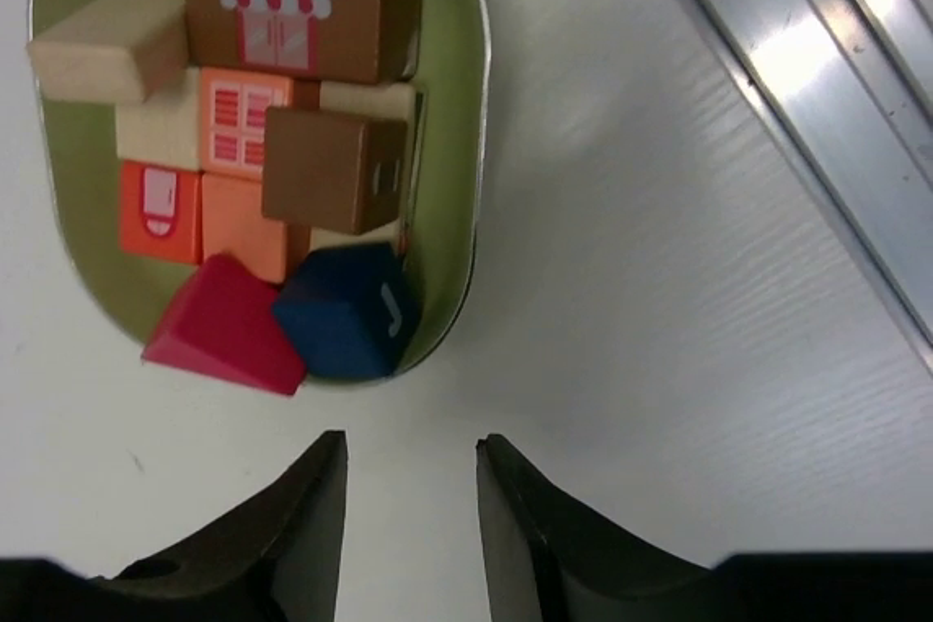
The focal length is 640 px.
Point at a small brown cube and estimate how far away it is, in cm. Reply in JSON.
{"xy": [333, 173], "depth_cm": 16.5}
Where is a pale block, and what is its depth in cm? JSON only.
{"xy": [119, 48], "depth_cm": 15.8}
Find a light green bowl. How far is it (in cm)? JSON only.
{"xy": [134, 288], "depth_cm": 22.2}
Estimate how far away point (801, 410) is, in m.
0.193
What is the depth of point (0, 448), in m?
0.313
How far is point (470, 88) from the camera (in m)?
0.179
